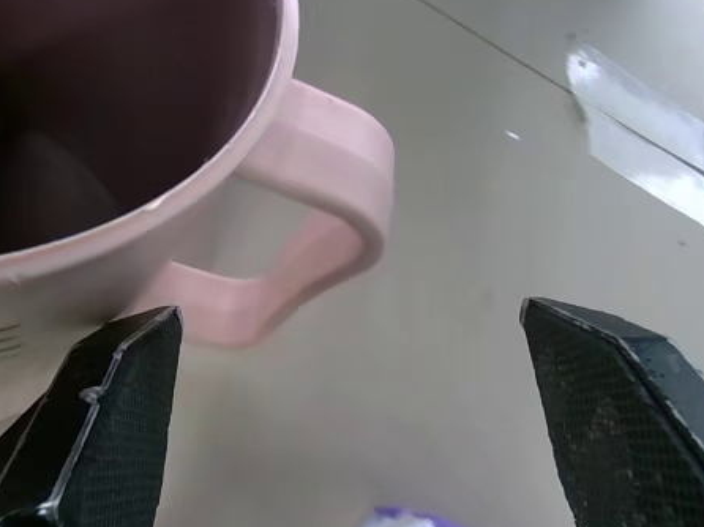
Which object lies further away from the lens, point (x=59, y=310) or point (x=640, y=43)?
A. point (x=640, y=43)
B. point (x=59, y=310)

A. point (x=640, y=43)

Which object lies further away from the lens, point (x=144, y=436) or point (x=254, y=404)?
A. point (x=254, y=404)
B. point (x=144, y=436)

A. point (x=254, y=404)

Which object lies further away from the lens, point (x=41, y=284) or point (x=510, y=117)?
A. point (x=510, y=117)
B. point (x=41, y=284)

A. point (x=510, y=117)

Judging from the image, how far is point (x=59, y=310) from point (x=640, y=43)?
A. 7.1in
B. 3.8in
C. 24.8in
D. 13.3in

D. 13.3in

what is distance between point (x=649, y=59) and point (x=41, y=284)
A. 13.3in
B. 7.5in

A. 13.3in

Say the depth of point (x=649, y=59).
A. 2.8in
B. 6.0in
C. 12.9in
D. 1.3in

C. 12.9in

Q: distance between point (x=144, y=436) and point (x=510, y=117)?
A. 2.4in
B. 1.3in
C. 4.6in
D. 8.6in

D. 8.6in

